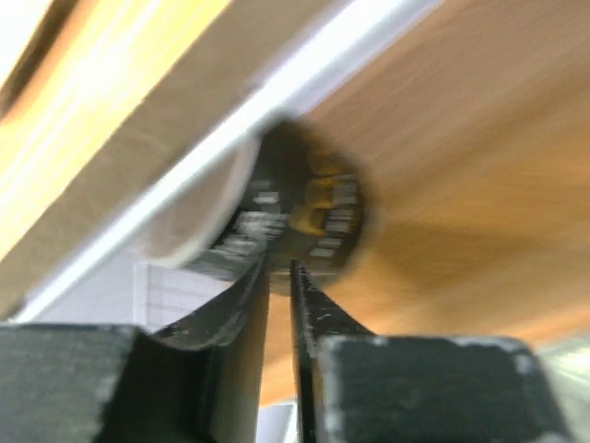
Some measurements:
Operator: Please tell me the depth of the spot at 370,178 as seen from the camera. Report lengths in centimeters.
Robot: 22.2 centimeters
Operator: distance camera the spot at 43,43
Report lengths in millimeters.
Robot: 114 millimeters
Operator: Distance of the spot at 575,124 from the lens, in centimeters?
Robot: 15.9 centimeters
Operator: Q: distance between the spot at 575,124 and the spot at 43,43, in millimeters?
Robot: 211 millimeters
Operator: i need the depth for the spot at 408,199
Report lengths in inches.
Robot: 7.9 inches
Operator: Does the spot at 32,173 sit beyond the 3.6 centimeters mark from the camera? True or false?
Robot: True
